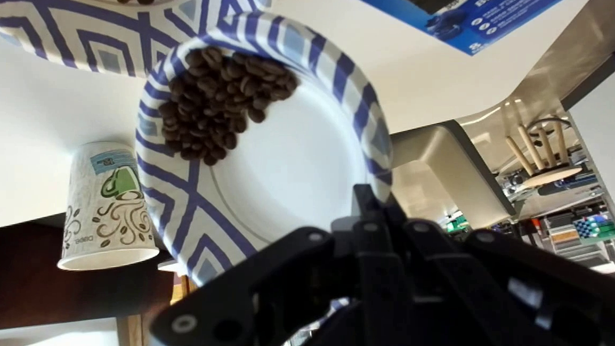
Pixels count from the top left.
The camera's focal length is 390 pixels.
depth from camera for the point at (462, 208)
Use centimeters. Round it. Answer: About 156 centimeters
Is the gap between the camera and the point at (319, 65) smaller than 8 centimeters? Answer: No
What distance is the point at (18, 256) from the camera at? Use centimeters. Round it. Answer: About 118 centimeters
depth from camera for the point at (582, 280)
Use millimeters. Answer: About 102 millimeters
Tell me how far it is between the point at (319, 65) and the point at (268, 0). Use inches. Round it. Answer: About 4 inches
